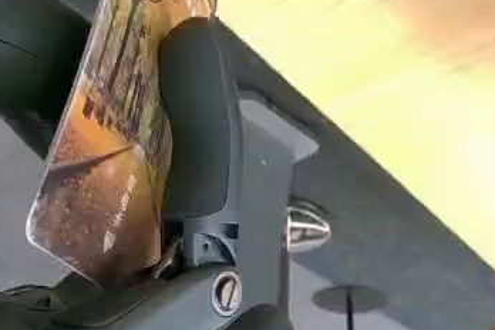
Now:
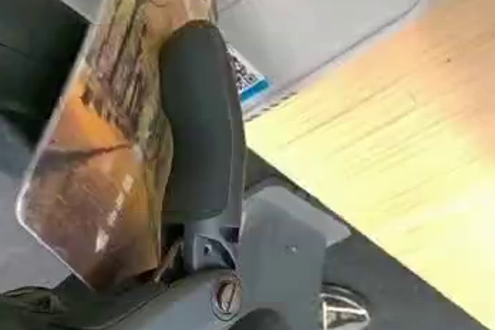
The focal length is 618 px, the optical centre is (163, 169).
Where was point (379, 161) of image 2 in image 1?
[333, 36]
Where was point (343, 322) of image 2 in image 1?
[307, 238]
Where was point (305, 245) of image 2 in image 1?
[275, 158]
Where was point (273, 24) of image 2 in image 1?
out of view
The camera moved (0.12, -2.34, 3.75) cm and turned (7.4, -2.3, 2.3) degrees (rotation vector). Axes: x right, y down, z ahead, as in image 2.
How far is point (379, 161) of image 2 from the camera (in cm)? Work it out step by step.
Same point in image 1: (333, 36)
Lens distortion: small
With the camera's turn undone = (333, 36) rotated by (-7.4, 2.3, -2.3) degrees = (352, 110)
Shift in y = 110 - 161 = -51 px
Pixels from centre = 110 - 169 = -59 px
Depth = (focal length × move down - pixels from centre × move ahead) / shift = (618 × (-2.34) - (-59) × 3.75) / (-51) = (-1446.12 - (-221.25)) / (-51) = -1224.87 / (-51) = 24.0 cm
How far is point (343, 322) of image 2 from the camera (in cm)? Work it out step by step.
Same point in image 1: (307, 238)
Lens distortion: small
With the camera's turn undone = (307, 238) rotated by (-7.4, 2.3, -2.3) degrees = (341, 315)
Shift in y = 315 - 322 = -7 px, too small to triangulate
Estimated depth ≈ 186.8 cm
